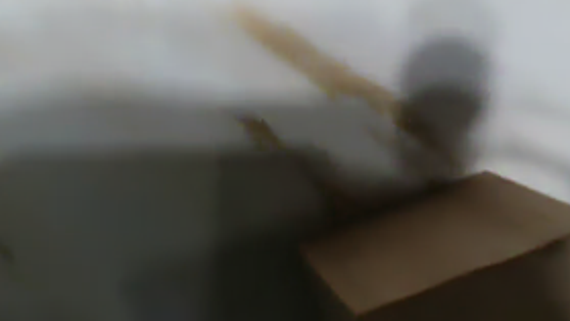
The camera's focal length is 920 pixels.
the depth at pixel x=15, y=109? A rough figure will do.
~23cm

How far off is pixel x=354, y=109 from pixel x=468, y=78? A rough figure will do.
~3cm

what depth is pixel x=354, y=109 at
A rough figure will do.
~25cm

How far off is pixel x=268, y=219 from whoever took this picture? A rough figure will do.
~25cm

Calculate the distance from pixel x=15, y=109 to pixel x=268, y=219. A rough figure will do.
~7cm

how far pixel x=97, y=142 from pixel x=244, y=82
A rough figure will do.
~4cm

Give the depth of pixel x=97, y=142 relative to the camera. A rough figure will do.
~24cm

